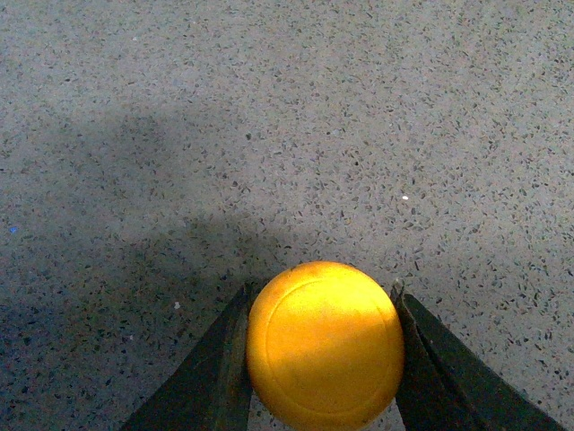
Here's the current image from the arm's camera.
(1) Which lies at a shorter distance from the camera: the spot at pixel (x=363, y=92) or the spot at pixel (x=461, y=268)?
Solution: the spot at pixel (x=461, y=268)
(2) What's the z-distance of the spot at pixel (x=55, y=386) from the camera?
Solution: 14.0 cm
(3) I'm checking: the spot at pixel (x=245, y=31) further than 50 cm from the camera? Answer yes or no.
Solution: no
